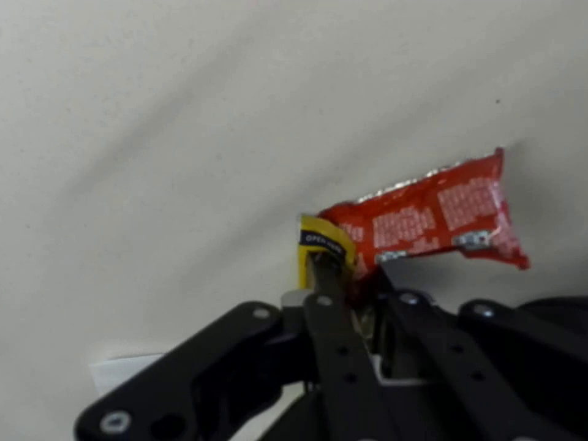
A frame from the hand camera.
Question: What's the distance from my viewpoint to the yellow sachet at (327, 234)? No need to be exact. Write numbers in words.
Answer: sixteen centimetres

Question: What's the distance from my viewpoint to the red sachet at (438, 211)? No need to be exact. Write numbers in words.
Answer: fifteen centimetres

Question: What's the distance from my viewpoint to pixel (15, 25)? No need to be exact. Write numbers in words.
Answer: fourteen centimetres

